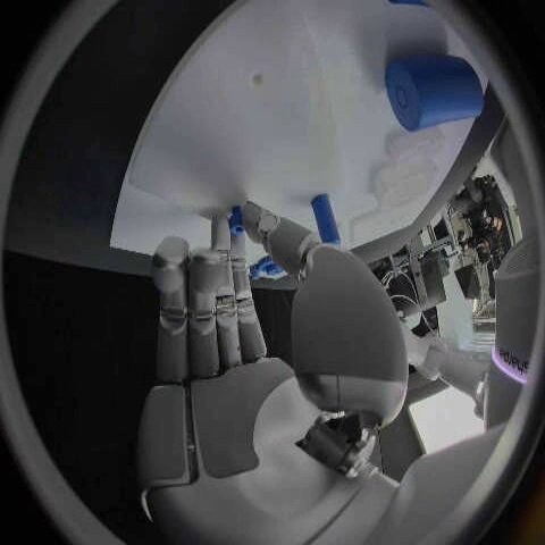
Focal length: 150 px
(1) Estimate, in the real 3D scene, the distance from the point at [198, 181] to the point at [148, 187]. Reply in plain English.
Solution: Around 1.3 in.
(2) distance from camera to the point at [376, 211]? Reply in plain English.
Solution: Estimated at 7.1 in.
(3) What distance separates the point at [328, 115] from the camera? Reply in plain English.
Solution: About 2.6 in.
